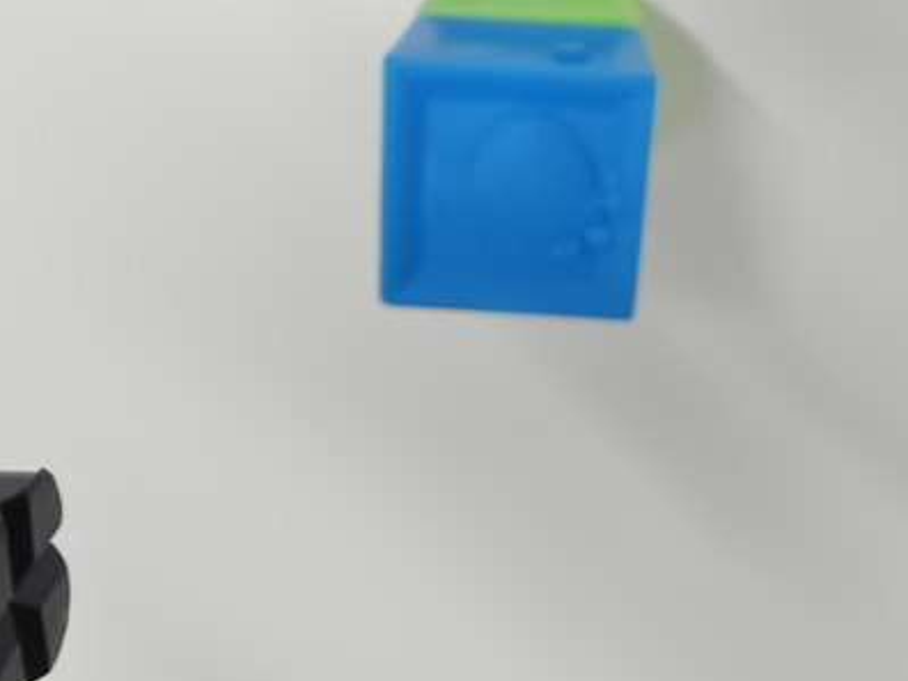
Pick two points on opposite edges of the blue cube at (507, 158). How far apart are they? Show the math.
Real span ≈ 5.3 cm
Endpoints: (387, 151), (648, 168)
Apparent span = √((648 − 387)² + (168 − 151)²) = 262 px
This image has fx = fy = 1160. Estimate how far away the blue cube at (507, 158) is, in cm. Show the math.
Distance from the camera = focal length × real span ÷ apparent span = 1160 × 5.3 ÷ 262 = 23.5 cm
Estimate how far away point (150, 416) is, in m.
0.37
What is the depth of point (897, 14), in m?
0.33
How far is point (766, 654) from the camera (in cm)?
39.4
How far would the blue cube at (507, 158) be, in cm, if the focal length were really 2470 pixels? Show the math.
Distance from the camera = focal length × real span ÷ apparent span = 2470 × 5.3 ÷ 262 = 50.0 cm
